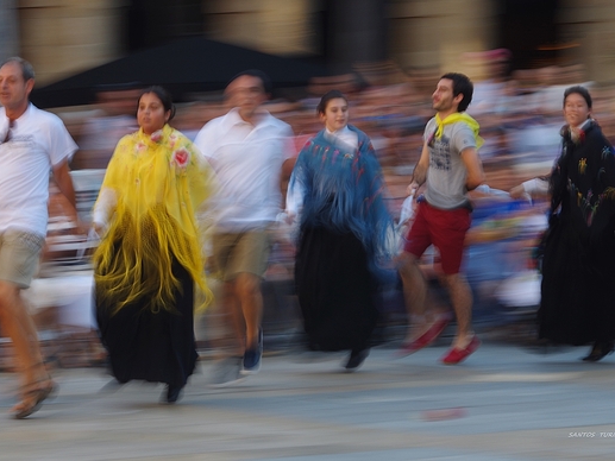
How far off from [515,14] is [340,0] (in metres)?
2.93

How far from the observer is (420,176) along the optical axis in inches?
690

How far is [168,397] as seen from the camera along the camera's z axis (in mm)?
14453

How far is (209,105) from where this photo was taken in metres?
22.7

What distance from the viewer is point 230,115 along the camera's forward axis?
16.2 metres

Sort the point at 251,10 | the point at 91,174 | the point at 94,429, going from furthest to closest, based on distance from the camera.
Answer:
the point at 251,10 > the point at 91,174 > the point at 94,429

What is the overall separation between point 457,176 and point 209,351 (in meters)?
3.05

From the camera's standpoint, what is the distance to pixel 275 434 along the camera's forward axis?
40.6 ft

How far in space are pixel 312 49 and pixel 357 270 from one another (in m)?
17.1

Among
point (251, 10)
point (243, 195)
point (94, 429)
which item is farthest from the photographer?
point (251, 10)

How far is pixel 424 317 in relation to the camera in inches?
739

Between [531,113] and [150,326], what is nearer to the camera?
[150,326]

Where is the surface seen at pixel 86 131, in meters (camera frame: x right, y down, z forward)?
(-1.83, -0.82, 22.56)

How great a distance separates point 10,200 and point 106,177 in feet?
3.33

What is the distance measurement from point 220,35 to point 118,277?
18.9 metres

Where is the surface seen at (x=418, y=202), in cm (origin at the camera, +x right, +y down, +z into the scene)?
(70, -18, 1743)

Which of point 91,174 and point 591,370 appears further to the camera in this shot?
point 91,174

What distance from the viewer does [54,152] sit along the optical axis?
13837 mm

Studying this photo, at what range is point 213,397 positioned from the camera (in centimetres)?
1501

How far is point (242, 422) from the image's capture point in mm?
13106

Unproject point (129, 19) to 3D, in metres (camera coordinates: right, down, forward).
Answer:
(-2.13, -2.52, 32.63)

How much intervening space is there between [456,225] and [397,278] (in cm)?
109

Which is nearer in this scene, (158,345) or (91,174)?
(158,345)
